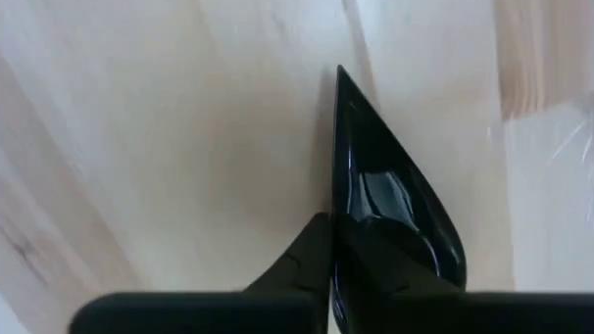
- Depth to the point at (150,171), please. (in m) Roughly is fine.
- 0.10m.
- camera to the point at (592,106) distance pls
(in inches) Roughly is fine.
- 4in.
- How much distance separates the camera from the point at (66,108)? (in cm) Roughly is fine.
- 9cm.
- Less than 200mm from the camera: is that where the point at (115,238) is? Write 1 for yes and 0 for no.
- 1
